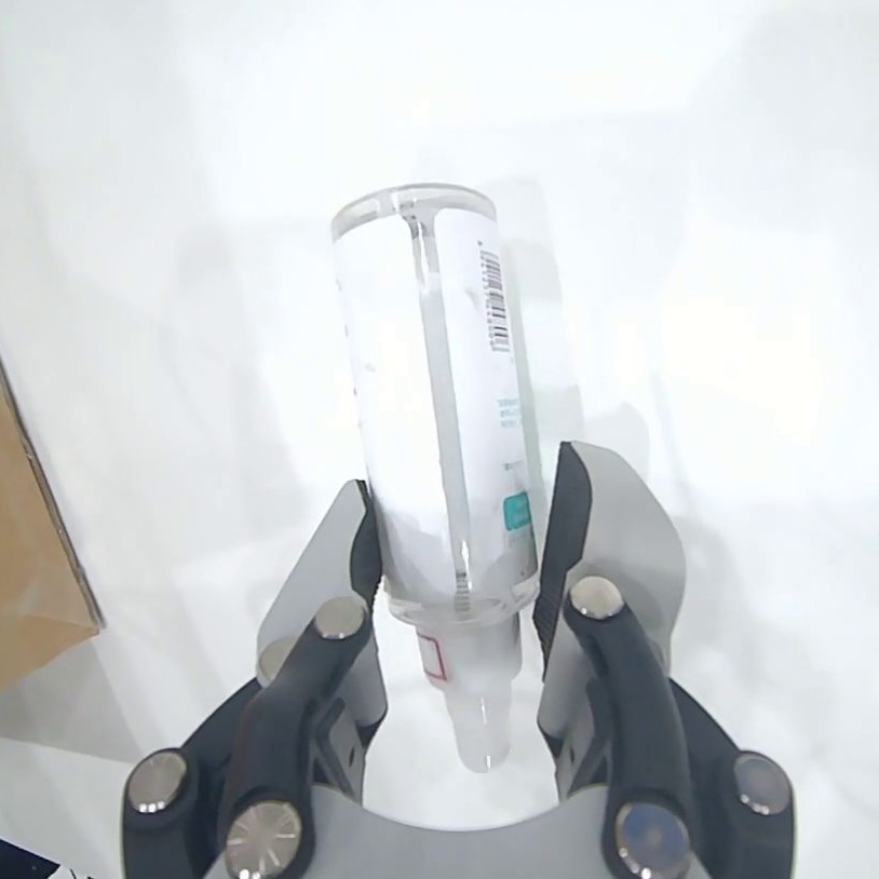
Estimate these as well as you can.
The z-distance from the camera to the white cylinder is 9cm.
In reality, the white cylinder is 3cm wide.
